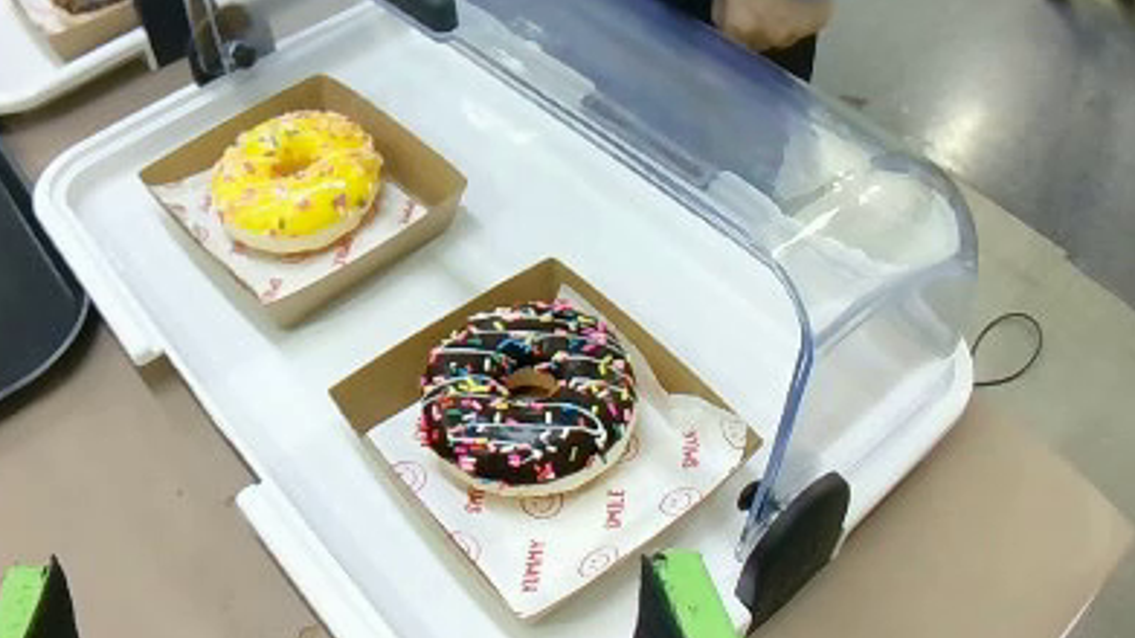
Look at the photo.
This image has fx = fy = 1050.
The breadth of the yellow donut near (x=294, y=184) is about 9.0 cm.
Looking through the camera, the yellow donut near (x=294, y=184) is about 55.2 cm away.
